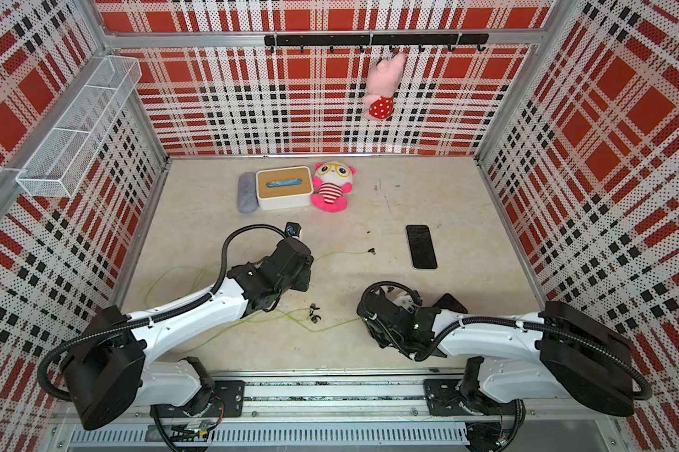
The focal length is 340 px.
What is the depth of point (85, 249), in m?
0.859
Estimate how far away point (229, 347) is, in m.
0.829
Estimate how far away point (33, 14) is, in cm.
69.9
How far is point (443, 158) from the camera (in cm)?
125.3
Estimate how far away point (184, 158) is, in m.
1.278
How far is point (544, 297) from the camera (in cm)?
94.9
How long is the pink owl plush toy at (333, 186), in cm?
17.9
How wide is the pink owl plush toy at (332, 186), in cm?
12.3
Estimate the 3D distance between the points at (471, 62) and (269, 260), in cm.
83.2
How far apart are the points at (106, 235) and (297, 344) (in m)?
0.605
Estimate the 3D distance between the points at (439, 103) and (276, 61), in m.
0.548
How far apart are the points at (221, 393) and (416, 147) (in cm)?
100.3
